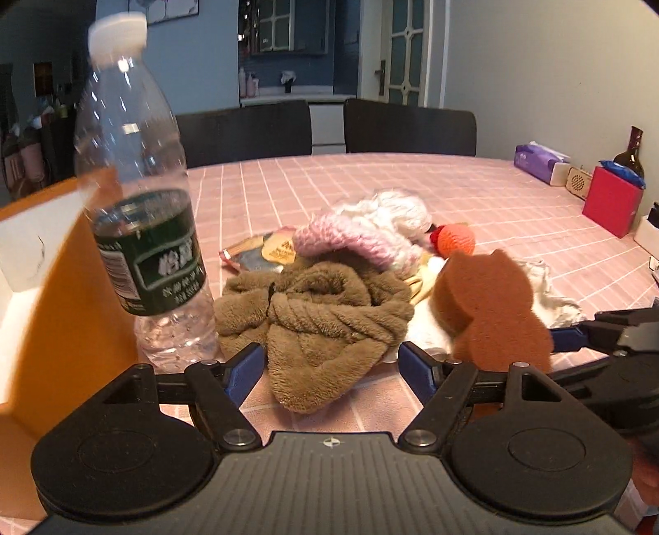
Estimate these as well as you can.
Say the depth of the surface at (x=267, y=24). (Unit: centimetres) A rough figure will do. 173 cm
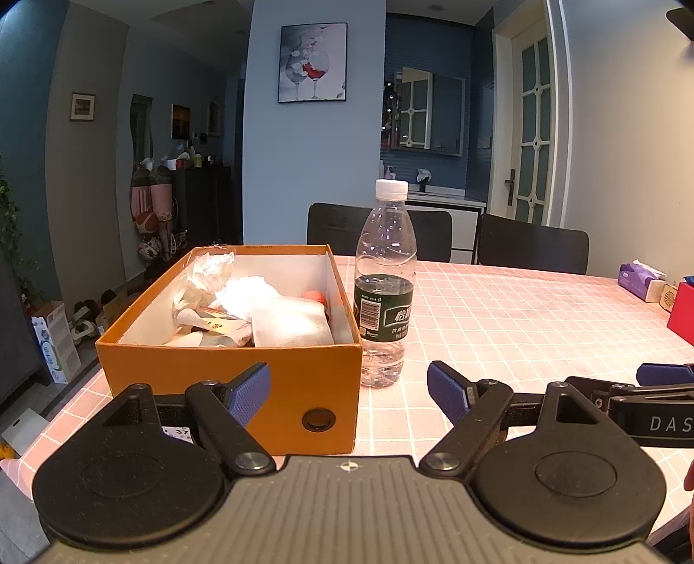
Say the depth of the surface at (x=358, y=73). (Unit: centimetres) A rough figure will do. 175 cm
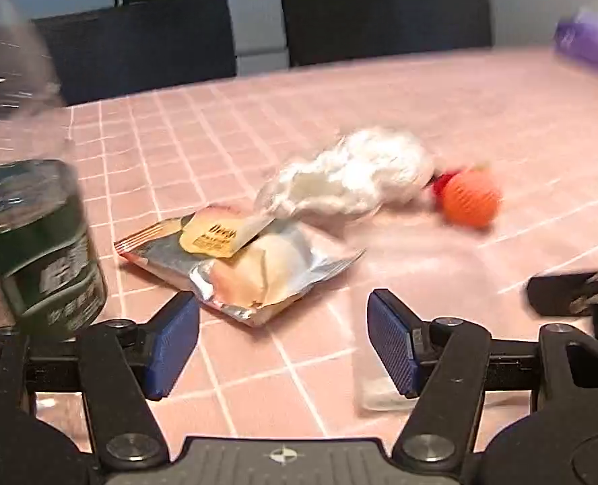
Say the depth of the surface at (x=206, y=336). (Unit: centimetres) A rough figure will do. 27 cm
